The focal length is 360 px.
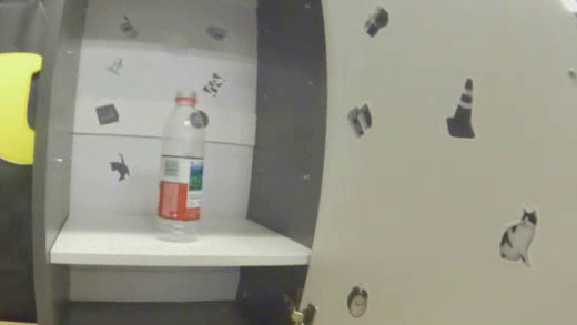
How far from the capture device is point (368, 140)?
1.443 feet

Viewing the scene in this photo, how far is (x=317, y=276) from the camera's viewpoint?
0.489 metres

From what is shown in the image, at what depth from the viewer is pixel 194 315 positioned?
63.7 cm

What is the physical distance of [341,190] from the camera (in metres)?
0.480

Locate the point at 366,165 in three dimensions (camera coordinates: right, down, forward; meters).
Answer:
(0.099, 0.001, 0.439)

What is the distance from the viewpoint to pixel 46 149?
1.060 feet

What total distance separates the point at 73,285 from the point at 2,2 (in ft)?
3.035

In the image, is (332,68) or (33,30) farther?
(33,30)

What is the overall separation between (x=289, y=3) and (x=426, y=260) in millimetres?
573

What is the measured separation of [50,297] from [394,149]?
1.542ft

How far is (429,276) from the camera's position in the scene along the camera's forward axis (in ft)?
1.035

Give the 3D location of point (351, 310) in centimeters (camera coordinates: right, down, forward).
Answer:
(9.1, 19.7, 40.6)

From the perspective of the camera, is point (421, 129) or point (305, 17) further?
point (305, 17)

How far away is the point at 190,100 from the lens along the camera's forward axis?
501 millimetres

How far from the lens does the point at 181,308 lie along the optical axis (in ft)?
2.153

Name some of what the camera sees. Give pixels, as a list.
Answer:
- tall dark grey cabinet (54, 153)

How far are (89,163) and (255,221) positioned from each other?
1.210 feet
